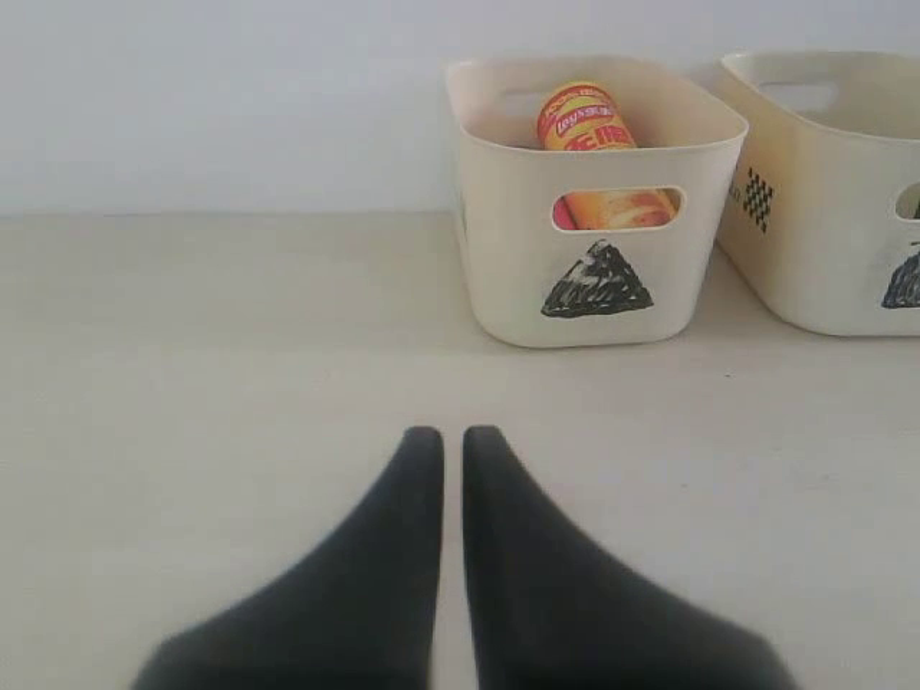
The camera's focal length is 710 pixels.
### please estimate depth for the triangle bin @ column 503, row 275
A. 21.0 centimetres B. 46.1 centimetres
B.

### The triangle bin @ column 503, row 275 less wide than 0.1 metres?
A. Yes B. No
B.

